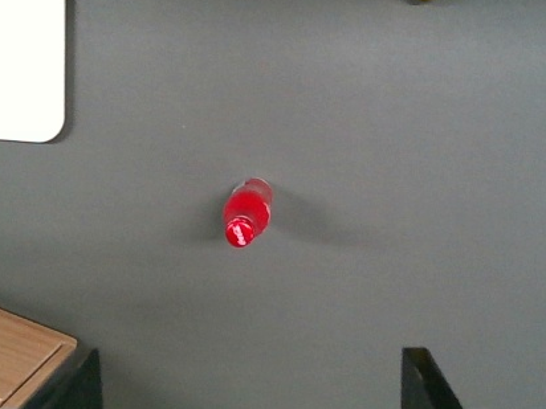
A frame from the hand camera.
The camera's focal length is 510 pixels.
**Question:** Camera distance of the spot at (x=256, y=183) in cm? Just the number.
**Answer:** 64.7

**Question:** Let me know the depth of the spot at (x=100, y=257). I need it in cm. Just the number.
**Answer:** 68.8

**Question:** Give an estimate of the distance between the spot at (x=100, y=257) and the spot at (x=256, y=183). I need it in cm. Just the number.
**Answer:** 23.6

**Question:** Depth reading at the spot at (x=232, y=279) in cm? Just the number.
**Answer:** 69.0

**Question:** Please estimate how far the spot at (x=239, y=360) lies from the spot at (x=180, y=152). I need it in cm. Just the number.
**Answer:** 29.7

**Question:** Could you check if the spot at (x=180, y=152) is closer to the camera than 99 cm?
**Answer:** yes

**Question:** Would you say the spot at (x=239, y=360) lies more than 50 cm from where the camera is?
**Answer:** yes

